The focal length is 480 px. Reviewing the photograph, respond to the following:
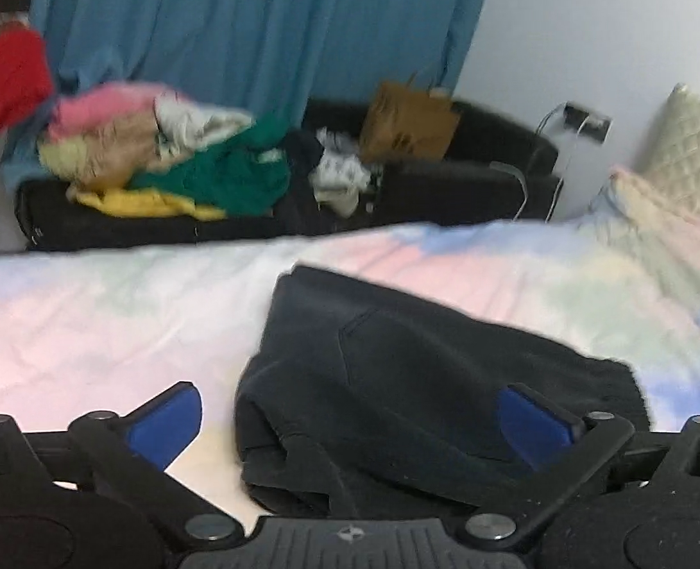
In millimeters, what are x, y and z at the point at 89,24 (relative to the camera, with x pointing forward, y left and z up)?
(1201, 816, 810)

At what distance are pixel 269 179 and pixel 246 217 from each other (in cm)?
13.8

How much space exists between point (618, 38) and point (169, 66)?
1.45 metres

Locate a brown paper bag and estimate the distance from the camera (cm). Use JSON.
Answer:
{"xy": [406, 126], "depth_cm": 160.6}

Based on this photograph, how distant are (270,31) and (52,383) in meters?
1.43

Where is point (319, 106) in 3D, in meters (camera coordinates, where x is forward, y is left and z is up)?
(1.671, 0.109, 0.641)

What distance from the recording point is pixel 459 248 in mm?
766

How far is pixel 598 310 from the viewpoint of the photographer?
2.332 feet

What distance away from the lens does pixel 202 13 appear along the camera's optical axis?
136.4 centimetres

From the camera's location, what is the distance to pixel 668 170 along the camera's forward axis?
1.07 m

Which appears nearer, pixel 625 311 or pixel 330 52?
pixel 625 311

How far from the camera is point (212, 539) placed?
0.06 meters

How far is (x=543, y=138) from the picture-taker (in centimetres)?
149.2

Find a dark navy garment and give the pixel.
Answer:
(412, 390)

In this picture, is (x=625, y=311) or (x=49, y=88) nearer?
(x=625, y=311)

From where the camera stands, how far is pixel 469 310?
0.64 meters

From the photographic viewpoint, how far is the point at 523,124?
158.1 centimetres

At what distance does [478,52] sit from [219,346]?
1657 millimetres

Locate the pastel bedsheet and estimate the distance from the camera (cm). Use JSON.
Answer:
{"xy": [27, 339], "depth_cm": 41.1}

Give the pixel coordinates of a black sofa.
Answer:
(284, 203)

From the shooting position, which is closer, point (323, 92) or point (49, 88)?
point (49, 88)
